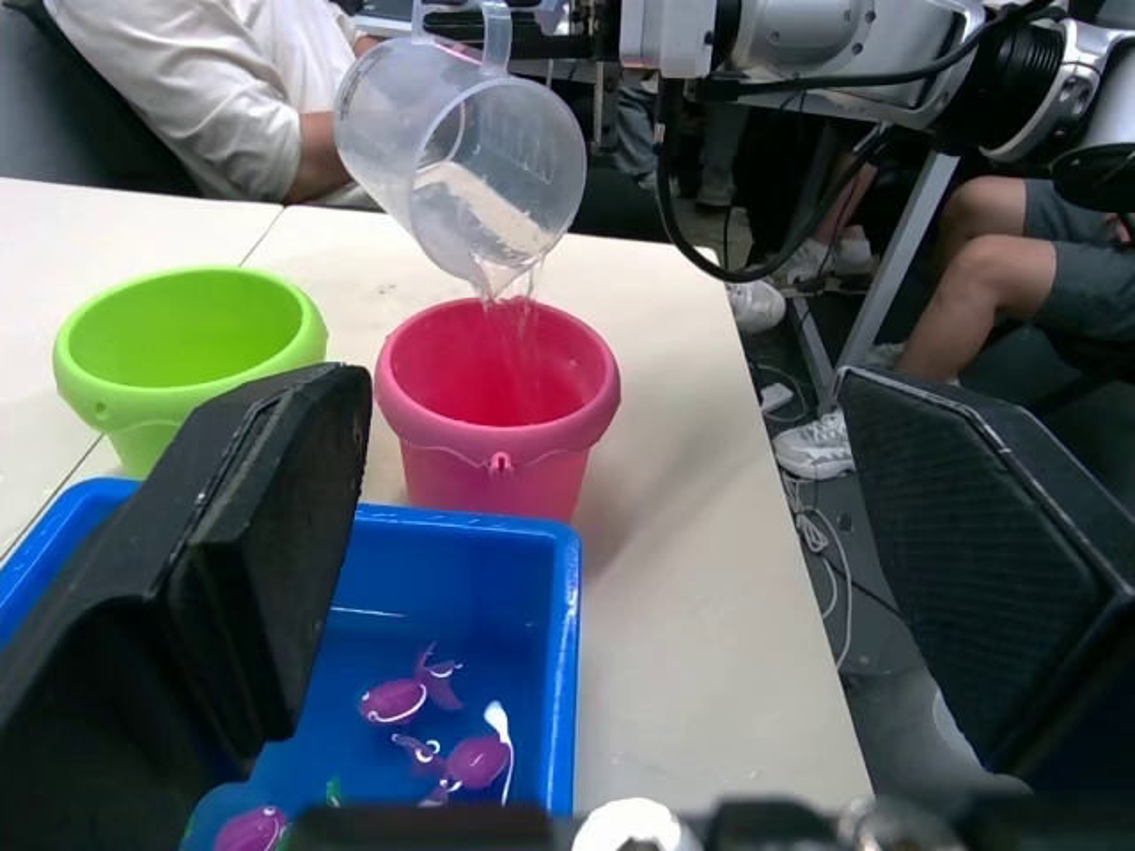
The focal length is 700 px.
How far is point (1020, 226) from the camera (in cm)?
107.0
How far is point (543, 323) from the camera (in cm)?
37.3
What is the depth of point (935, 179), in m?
1.062
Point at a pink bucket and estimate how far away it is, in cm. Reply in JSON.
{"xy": [499, 398], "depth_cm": 38.3}
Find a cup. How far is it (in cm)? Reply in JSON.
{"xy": [490, 123], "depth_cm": 30.1}
